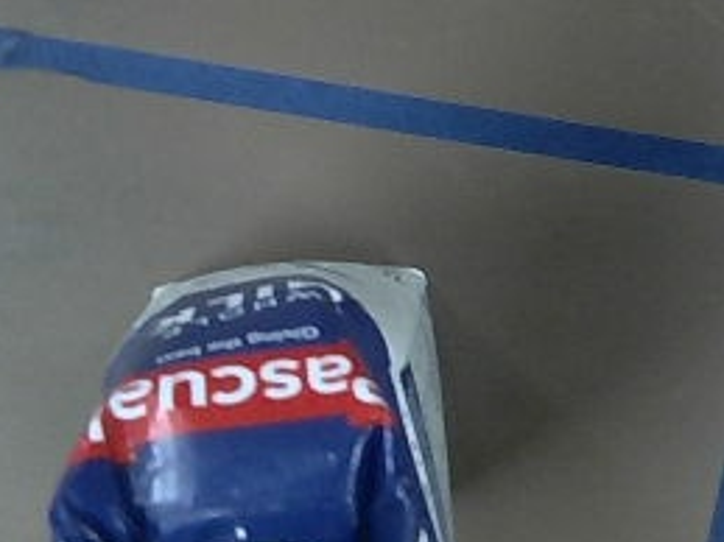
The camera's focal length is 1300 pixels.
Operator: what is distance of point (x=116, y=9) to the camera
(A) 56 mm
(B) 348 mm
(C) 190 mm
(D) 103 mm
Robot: B
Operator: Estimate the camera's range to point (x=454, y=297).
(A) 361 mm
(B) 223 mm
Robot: A
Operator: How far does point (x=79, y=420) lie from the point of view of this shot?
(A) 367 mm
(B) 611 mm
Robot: A
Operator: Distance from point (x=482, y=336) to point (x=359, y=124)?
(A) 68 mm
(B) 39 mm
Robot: A
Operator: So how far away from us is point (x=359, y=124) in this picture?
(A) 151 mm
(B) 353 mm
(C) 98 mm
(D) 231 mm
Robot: B
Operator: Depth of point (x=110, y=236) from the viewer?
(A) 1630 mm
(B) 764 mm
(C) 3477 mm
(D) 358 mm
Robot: D
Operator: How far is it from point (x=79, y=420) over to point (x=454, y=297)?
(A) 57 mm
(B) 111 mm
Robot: B
